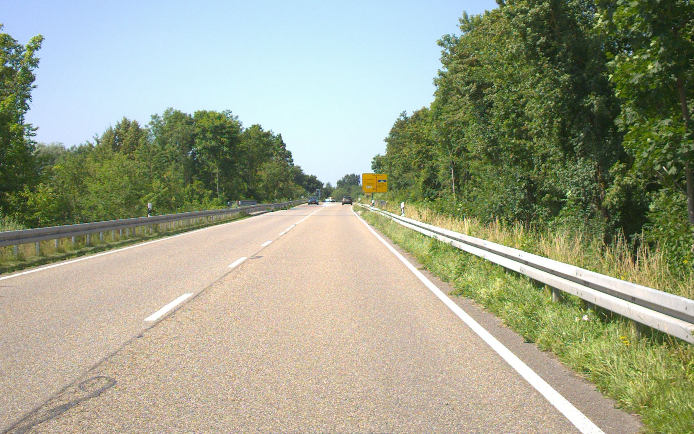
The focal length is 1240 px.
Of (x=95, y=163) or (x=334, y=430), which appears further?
(x=95, y=163)

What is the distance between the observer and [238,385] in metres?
9.98

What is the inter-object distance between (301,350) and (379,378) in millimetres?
2050

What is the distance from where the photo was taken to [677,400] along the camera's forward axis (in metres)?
7.77

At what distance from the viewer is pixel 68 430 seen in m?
8.03

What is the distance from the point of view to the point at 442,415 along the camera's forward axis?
8693 millimetres

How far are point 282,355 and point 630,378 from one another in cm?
370

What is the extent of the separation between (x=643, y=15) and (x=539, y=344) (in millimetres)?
10381

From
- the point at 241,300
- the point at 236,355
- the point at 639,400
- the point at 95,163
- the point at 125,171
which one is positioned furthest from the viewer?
the point at 95,163

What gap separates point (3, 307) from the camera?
1667 cm

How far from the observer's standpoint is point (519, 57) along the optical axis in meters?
37.9

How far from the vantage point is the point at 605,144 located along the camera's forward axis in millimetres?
30489

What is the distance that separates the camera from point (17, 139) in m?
48.0

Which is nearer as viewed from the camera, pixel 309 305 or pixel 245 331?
pixel 245 331

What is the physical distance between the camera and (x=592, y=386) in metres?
9.96

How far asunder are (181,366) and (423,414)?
10.5ft

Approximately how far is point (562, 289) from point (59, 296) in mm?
7787

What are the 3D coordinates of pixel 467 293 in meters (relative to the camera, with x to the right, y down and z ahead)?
(1.88, 1.22, 18.92)

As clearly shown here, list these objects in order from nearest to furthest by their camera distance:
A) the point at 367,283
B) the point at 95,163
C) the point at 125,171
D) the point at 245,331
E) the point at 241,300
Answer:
1. the point at 245,331
2. the point at 241,300
3. the point at 367,283
4. the point at 125,171
5. the point at 95,163

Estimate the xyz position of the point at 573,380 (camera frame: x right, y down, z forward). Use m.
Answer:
(1.93, 1.40, 10.44)

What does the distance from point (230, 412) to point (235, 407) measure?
104 mm

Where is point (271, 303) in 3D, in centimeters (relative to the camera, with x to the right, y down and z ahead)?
(-103, 127, 1746)

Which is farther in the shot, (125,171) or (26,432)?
(125,171)
